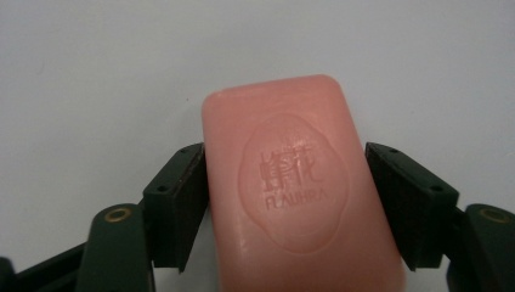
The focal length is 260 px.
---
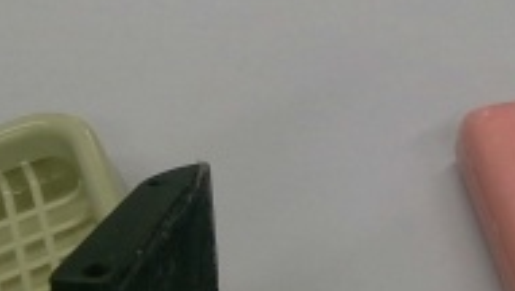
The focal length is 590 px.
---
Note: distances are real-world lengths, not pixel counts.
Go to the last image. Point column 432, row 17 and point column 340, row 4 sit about 4.4 cm from each other.
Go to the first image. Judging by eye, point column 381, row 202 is 8.1 cm from the camera.
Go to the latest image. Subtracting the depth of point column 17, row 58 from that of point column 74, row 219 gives -7.7 cm.
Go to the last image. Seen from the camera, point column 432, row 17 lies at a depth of 26.6 cm.
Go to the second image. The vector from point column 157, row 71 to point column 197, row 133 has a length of 4.1 cm.
